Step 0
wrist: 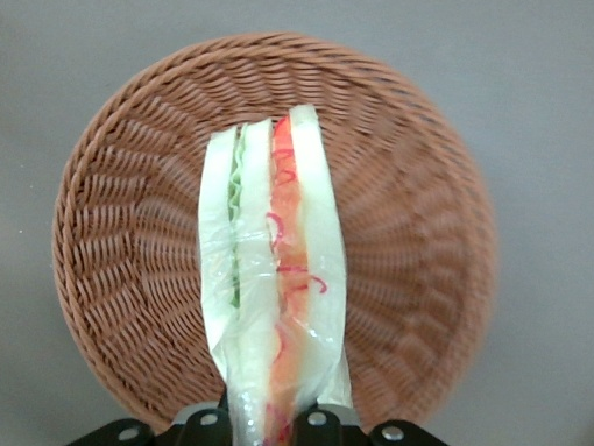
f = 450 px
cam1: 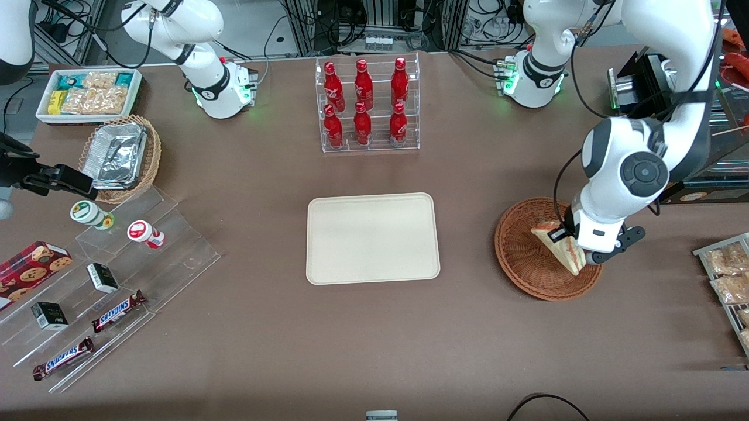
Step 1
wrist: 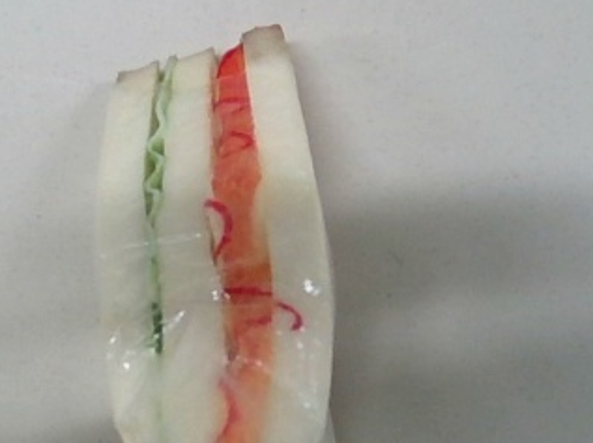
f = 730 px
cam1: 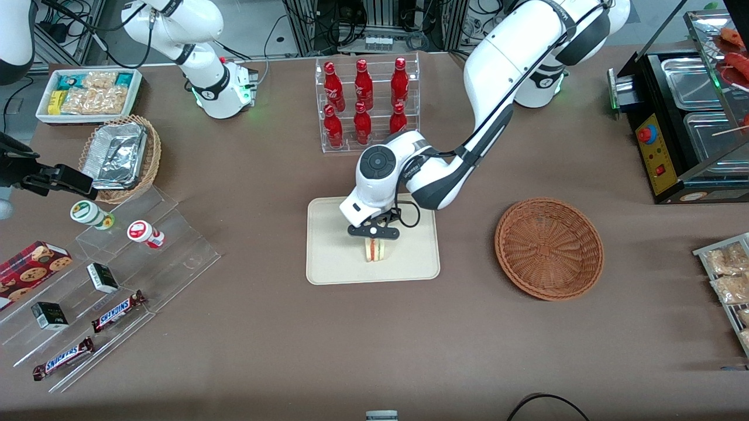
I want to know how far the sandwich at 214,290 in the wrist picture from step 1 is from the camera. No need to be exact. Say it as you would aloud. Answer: Fourteen centimetres
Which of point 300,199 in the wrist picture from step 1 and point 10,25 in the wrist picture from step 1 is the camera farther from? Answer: Point 10,25 in the wrist picture from step 1
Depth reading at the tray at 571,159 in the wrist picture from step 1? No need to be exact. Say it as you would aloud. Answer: Twenty-two centimetres
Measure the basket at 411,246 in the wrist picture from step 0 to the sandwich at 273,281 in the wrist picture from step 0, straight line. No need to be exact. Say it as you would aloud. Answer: Twenty centimetres
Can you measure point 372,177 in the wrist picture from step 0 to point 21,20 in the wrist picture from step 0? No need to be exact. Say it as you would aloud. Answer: Twenty-nine centimetres
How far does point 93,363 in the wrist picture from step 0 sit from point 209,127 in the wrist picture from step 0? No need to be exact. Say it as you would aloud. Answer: Nineteen centimetres
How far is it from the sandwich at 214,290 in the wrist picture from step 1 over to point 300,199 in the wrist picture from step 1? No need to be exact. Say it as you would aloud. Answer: Three centimetres
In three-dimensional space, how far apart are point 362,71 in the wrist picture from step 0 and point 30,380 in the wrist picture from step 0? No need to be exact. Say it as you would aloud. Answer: Thirty-seven centimetres
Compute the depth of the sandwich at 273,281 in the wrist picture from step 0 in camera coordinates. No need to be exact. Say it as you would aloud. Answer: Fourteen centimetres
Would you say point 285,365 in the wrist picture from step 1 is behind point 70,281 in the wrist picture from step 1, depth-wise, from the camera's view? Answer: No
